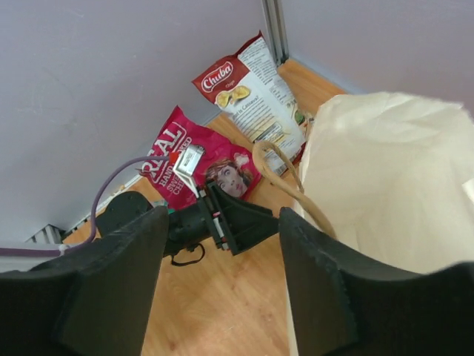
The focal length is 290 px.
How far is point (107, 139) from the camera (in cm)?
63.6
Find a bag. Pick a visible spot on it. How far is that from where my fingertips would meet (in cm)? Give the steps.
Where the fingertips would meet: pixel (222, 214), depth ≈ 14.9 cm
Bag: pixel (242, 83), depth ≈ 55.6 cm
Ahead = object depth − fingertip depth = 55.6 − 14.9 = 40.7 cm
Right of the fingertips ≈ 2.1 cm
Down from the fingertips ≈ -19.8 cm
Straight-line distance = √(ahead² + right² + down²) = √(40.7² + 2.1² + (-19.8)²) = 45.3 cm
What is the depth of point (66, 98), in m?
0.532
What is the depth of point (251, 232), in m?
0.395
